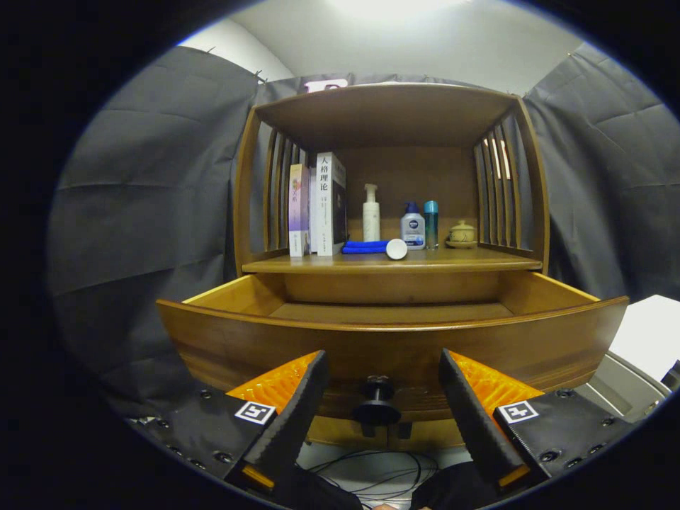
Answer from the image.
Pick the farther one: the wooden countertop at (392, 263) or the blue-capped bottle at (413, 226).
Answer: The blue-capped bottle
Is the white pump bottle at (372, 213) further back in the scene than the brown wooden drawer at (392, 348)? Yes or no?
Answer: Yes
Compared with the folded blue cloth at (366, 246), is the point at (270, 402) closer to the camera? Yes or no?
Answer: Yes
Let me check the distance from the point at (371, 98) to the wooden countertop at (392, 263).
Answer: 38.5 centimetres
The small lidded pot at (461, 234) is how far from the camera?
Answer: 53.8 centimetres
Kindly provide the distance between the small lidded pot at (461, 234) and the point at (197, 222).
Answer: 96.8 centimetres
